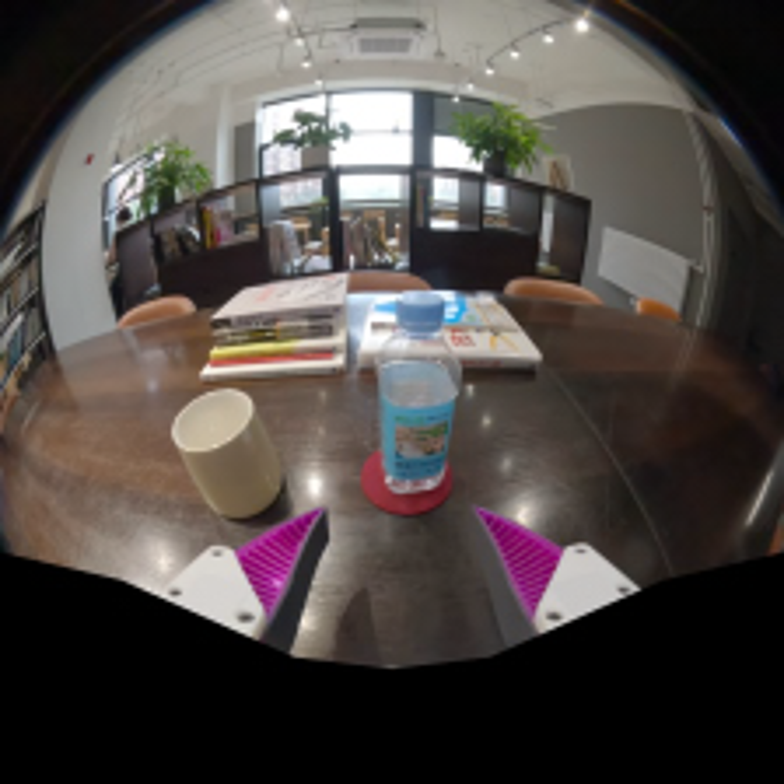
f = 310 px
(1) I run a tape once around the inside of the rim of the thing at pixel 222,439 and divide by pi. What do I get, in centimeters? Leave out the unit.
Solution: 8
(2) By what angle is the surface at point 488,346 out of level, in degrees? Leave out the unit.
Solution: 4
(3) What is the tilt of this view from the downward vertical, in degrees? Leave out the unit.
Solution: 54
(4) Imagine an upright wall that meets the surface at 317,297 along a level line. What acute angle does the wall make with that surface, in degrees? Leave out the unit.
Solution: 88
